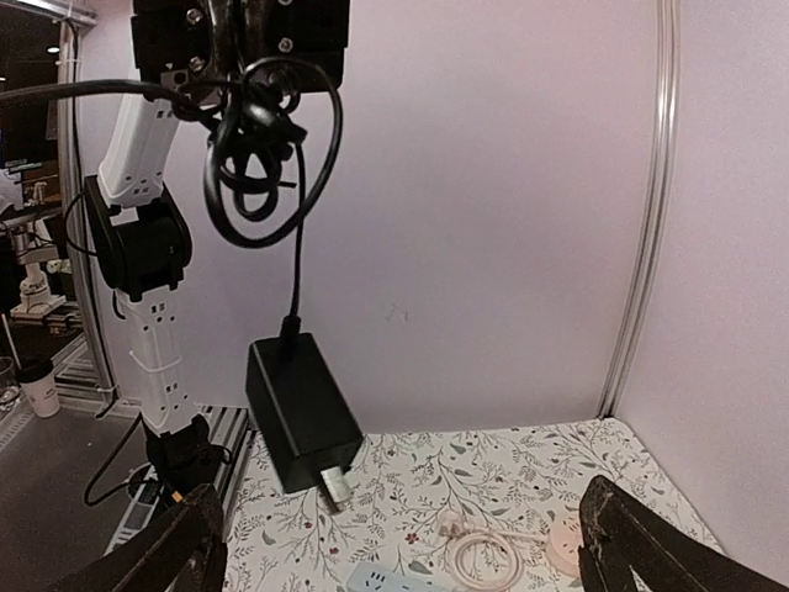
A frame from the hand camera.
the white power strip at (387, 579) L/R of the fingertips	Left.
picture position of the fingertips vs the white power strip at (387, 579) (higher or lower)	Higher.
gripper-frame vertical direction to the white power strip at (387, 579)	Down.
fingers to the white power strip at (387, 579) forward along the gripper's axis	172 mm.
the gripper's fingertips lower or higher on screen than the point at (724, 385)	Lower.
